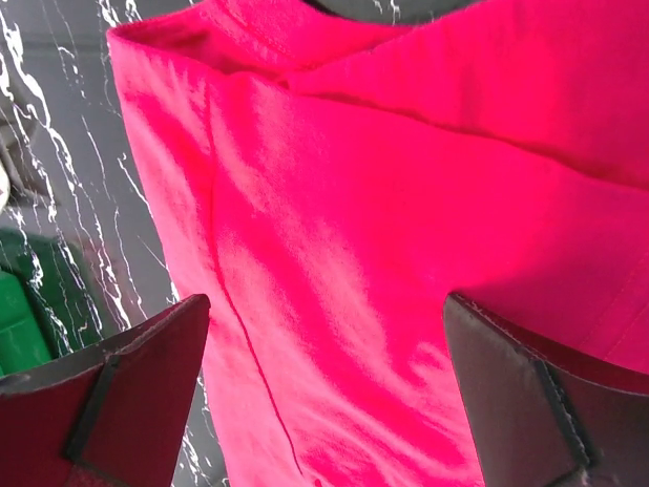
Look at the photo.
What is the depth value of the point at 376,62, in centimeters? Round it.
13 cm.

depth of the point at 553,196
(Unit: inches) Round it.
4 in.

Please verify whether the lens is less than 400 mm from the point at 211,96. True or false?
True.

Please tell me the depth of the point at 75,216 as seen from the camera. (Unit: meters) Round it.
0.32 m.

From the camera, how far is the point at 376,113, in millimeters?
130 mm.

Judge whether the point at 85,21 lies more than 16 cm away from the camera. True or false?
True.

